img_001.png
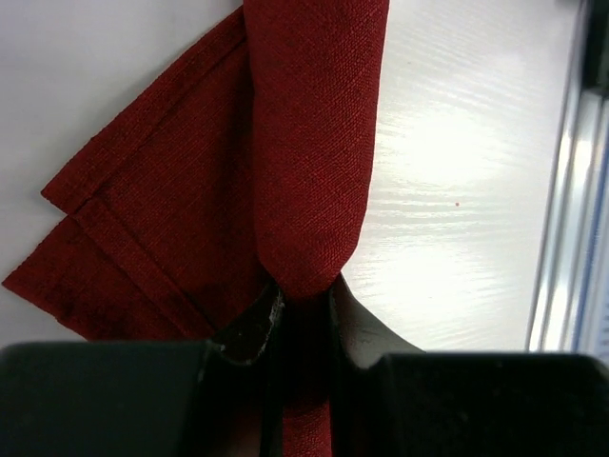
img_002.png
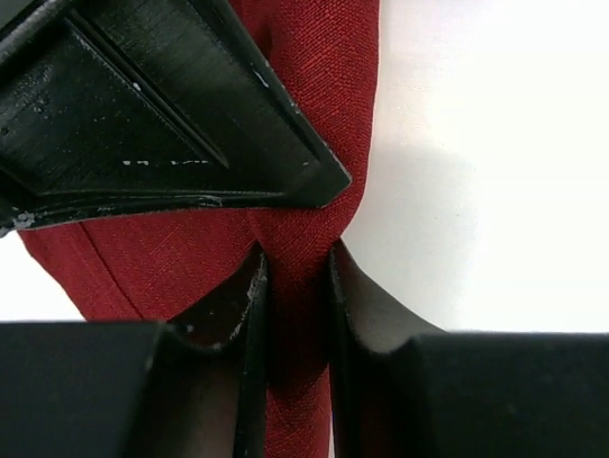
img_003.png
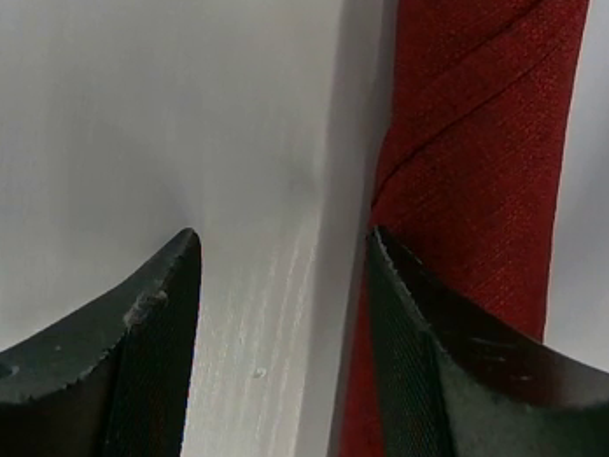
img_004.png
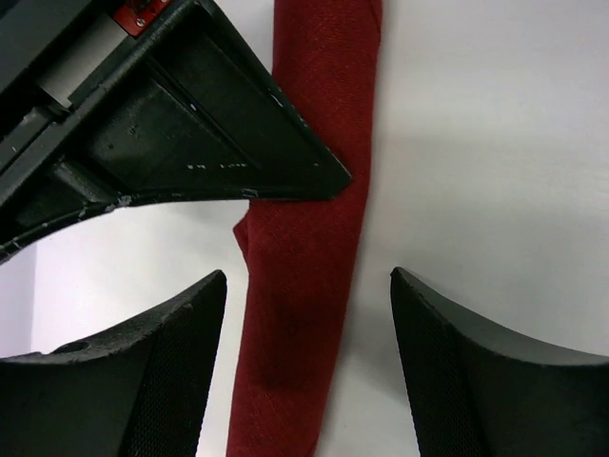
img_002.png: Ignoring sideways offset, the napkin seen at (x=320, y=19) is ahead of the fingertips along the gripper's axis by 3.0 cm.
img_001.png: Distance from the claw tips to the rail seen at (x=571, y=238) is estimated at 22.7 cm.
